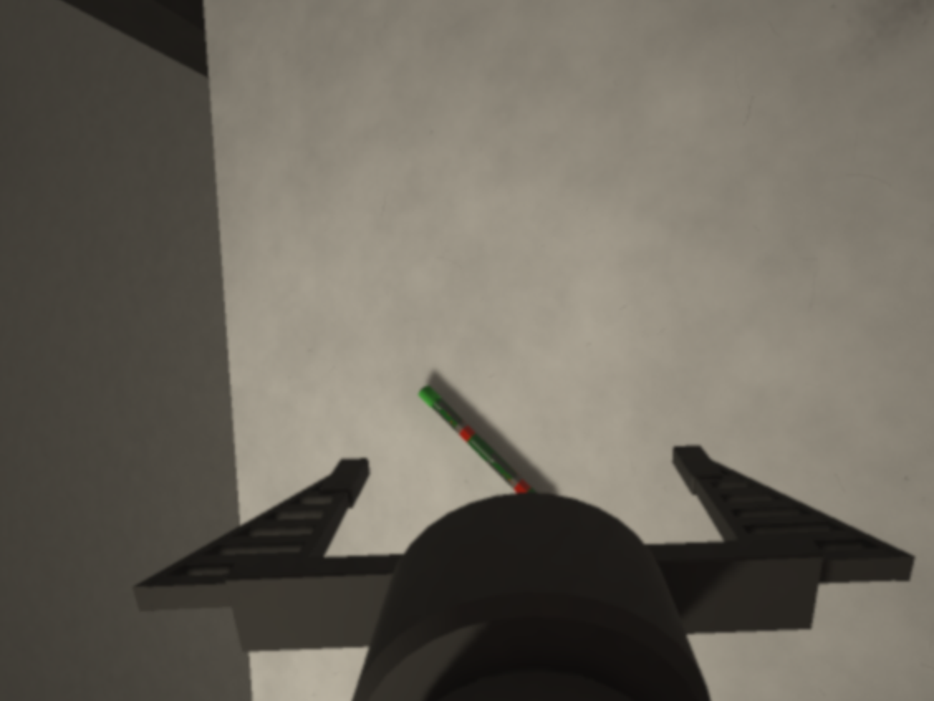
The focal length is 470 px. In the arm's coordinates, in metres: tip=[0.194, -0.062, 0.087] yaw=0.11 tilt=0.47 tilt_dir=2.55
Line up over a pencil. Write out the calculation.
Pencil: at (474, 439)
Spot straight below the gripper: (604, 402)
Offset right in the picture: about -0.088 m
Offset up in the picture: about -0.025 m
Picture right, in the arm's axes = (cos(yaw), sin(yaw)) = (cos(0.11), sin(0.11)) = (0.994, 0.110)
Picture up, in the arm's axes = (-sin(yaw), cos(yaw)) = (-0.110, 0.994)
Move = offset right * picture right + offset up * picture up = -0.088 * (0.994, 0.110) + (-0.025) * (-0.110, 0.994) = (-0.085, -0.035) m
Target = tip + move = (0.194, -0.062) + (-0.085, -0.035) = (0.109, -0.097) m
Length of the move = sqrt((-0.085)^2 + (-0.035)^2) = 0.092 m
Lined up before moving (within 0.02 m)? 0.092 >= 0.02, so no
